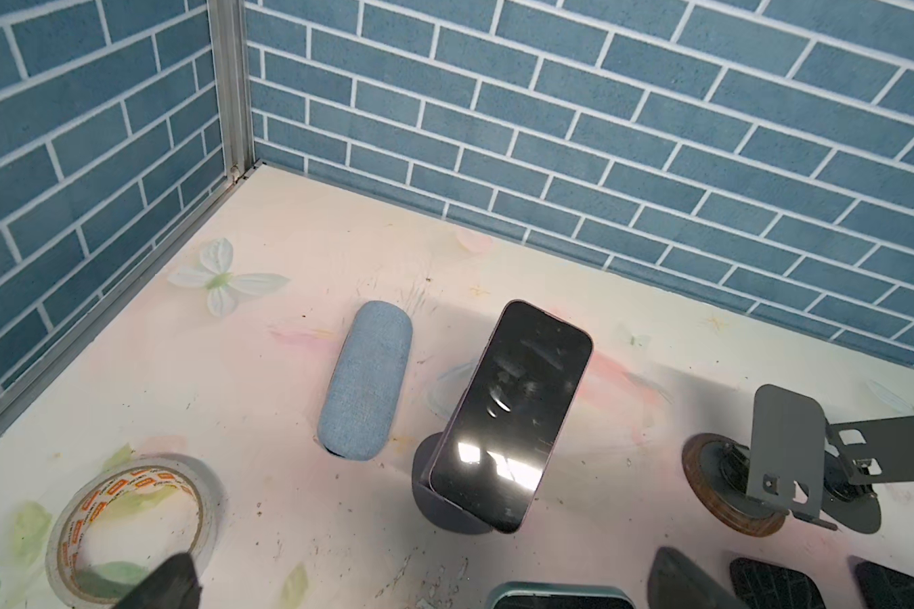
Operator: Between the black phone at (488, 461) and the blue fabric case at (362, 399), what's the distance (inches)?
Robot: 4.6 in
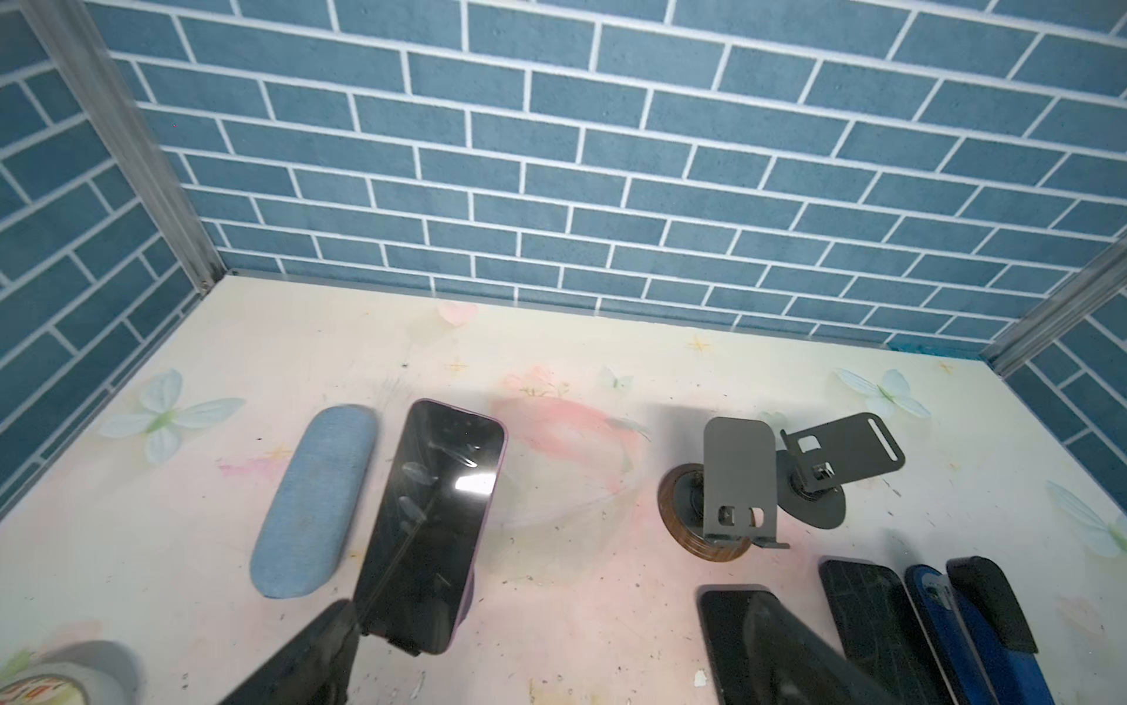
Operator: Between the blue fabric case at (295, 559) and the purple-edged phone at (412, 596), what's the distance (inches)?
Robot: 4.4 in
